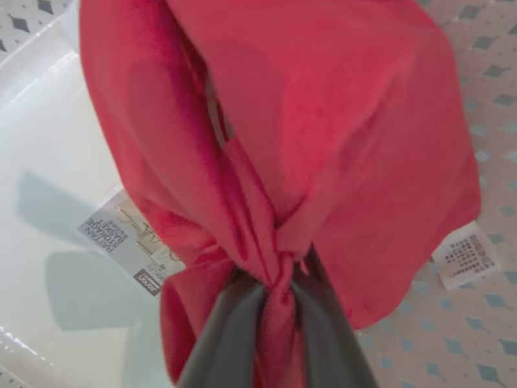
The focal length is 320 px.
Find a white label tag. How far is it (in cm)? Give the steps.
Location: (466, 261)
Endpoints: (454, 231), (474, 280)
Size in the image = √((474 - 454)² + (280 - 231)²) = 53 px
Actual size ≈ 2.8 cm
Distance from the camera = focal length × actual size / size in the image = 320 × 2.8 / 53 = 16.9 cm
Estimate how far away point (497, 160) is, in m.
0.151
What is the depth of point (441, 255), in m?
0.170
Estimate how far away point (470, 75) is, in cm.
14.0
